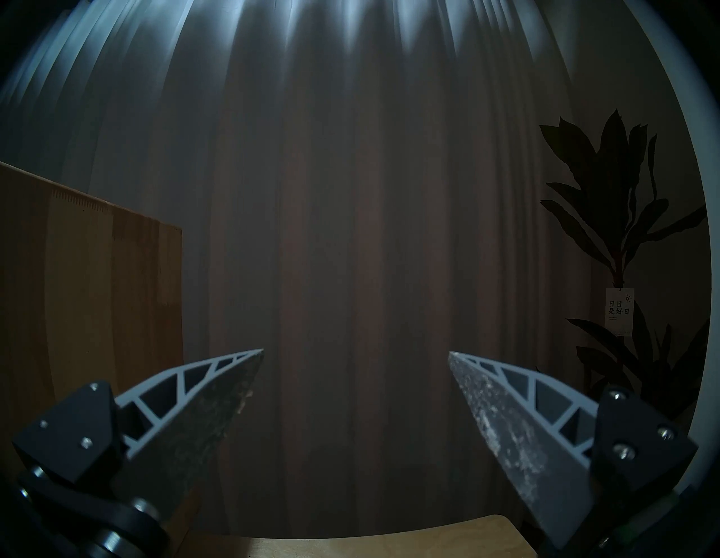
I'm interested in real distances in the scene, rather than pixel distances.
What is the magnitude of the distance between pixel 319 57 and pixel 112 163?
2.693 feet

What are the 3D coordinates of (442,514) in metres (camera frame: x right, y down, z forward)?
(0.303, 0.830, 0.824)

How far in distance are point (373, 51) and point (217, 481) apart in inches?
61.23

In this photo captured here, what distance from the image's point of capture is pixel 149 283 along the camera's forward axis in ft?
0.877

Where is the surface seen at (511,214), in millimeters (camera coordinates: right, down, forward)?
(521, -209, 874)

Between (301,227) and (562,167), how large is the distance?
980mm

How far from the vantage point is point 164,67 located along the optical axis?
2.765 ft

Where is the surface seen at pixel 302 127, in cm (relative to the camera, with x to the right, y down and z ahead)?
(-17.3, -48.5, 85.4)

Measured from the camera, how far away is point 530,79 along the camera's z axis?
0.928 metres

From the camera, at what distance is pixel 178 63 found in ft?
2.785

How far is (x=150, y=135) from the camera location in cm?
82.7

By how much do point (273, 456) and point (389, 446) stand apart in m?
0.363

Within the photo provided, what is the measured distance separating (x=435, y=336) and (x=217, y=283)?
69.8cm

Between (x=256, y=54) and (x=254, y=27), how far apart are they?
14.5 cm

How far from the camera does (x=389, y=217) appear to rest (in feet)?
2.808

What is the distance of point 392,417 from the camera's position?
829mm

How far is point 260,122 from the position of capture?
0.860 metres

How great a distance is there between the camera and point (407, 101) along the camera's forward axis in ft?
2.909
